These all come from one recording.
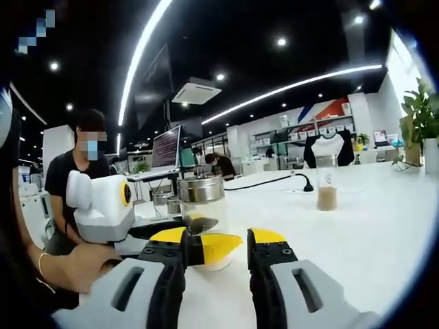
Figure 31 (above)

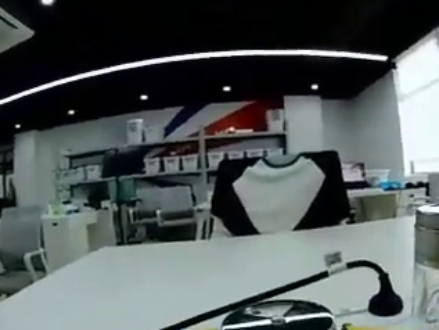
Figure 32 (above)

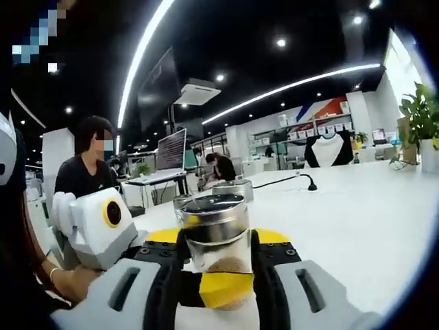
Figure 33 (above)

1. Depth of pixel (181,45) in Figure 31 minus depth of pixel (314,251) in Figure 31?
167.0 cm
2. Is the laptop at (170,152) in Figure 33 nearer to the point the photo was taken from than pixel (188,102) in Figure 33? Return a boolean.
true
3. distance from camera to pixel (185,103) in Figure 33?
348.3 cm
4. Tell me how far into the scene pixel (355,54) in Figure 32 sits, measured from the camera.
337.2 cm
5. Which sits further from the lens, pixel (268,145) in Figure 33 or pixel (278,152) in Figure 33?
pixel (268,145) in Figure 33
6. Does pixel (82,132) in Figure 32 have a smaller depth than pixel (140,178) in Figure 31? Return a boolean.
false
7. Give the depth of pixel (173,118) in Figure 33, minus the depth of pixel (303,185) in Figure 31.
43.8 cm
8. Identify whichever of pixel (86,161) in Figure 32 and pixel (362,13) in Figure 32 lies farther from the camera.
pixel (86,161) in Figure 32
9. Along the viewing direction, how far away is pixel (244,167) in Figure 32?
106.1 cm
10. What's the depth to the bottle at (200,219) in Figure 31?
14.4 cm
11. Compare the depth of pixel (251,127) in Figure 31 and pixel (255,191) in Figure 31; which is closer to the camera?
pixel (255,191) in Figure 31
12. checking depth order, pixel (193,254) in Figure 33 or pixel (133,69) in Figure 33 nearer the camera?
pixel (193,254) in Figure 33
